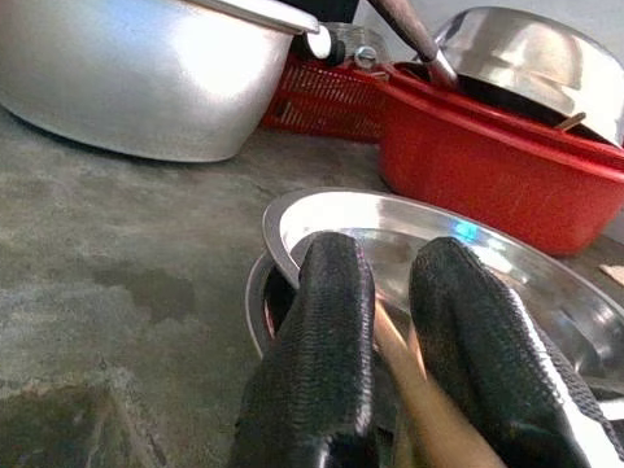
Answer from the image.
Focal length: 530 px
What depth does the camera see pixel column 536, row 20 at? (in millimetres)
403 mm.

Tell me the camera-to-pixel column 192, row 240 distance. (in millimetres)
268 mm.

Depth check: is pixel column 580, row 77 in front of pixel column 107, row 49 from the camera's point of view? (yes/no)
No.

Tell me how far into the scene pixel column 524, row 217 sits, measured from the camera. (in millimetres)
400 mm.

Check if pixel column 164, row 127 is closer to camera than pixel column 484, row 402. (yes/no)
No.

